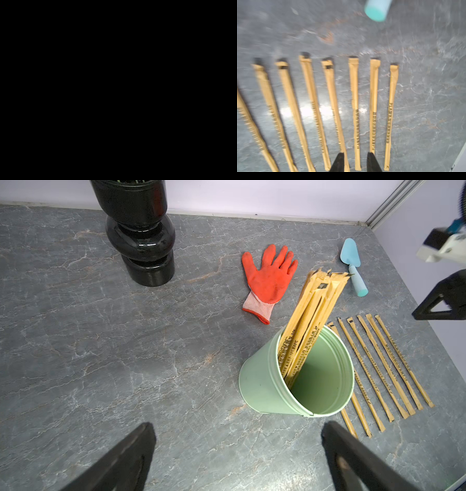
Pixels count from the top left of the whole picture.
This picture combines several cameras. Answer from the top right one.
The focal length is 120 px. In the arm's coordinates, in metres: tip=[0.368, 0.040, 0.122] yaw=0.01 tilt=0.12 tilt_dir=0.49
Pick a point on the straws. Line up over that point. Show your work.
Straws: at (373, 105)
Going straight down, the gripper lands at: (348, 99)
Gap right in the picture ≈ 0.044 m
Gap up in the picture ≈ -0.012 m
Picture right, in the arm's axes = (cos(yaw), sin(yaw)) = (cos(0.01), sin(0.01)) = (1.000, 0.010)
Picture up, in the arm's axes = (-sin(yaw), cos(yaw)) = (-0.010, 1.000)
Move = gap right × picture right + gap up × picture up = 0.044 × (1.000, 0.010) + (-0.012) × (-0.010, 1.000) = (0.044, -0.012) m
Target = tip + move = (0.368, 0.040) + (0.044, -0.012) = (0.412, 0.028) m
Distance to move = √(0.044² + (-0.012)²) = 0.046 m
Lined up before moving (within 0.02 m)? 0.046 ≥ 0.02, so no
